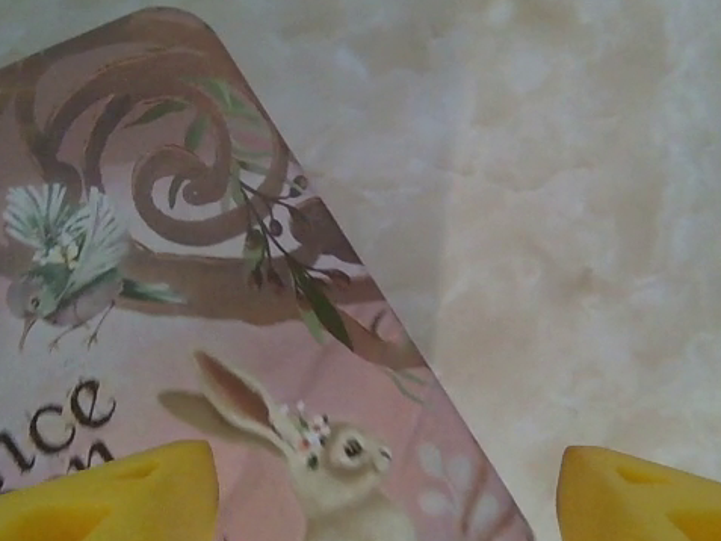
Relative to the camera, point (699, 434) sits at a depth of 26.9cm.
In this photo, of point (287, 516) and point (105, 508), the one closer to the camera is point (105, 508).
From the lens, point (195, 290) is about 14.2cm away.
